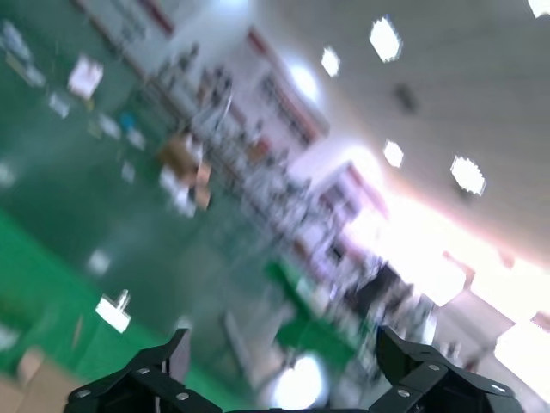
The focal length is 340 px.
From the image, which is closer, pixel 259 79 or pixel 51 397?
pixel 51 397

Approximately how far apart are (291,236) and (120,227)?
4733 millimetres

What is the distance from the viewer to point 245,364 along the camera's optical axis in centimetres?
275.0

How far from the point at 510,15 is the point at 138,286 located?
12.235ft

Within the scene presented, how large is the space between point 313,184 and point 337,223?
94.0 cm

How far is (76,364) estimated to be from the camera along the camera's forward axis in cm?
53.1

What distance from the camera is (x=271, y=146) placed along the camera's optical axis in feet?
23.105

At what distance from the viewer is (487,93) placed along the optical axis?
359.7 cm

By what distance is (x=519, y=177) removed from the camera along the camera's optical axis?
4001mm

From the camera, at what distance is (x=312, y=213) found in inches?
276.56

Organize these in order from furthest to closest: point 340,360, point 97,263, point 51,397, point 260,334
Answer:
point 260,334, point 340,360, point 97,263, point 51,397

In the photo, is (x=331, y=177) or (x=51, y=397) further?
(x=331, y=177)

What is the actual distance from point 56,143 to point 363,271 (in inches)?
227.11

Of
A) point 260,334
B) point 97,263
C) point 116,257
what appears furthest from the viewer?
point 260,334

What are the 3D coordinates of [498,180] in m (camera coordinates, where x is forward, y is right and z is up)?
(4.324, 2.928, 0.319)

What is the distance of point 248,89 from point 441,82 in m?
3.837

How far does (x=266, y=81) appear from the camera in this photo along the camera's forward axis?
6.805 metres

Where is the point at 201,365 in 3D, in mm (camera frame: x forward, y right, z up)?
(2294, -487, -1096)

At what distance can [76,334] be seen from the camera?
0.571 metres

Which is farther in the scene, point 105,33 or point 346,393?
point 105,33

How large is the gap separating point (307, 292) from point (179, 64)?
221.98 inches

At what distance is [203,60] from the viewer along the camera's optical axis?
21.716 ft

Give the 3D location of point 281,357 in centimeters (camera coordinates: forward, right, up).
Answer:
(344.9, 8.9, -156.5)
